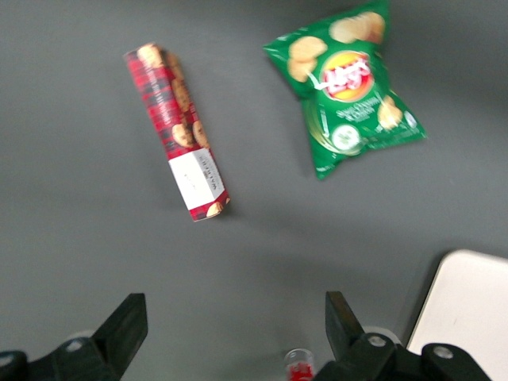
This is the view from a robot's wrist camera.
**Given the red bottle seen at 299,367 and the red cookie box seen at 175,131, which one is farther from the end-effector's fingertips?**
The red bottle

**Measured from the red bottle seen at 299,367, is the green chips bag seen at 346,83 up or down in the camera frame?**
Up

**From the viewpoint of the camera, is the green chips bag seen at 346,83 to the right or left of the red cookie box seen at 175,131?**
Right

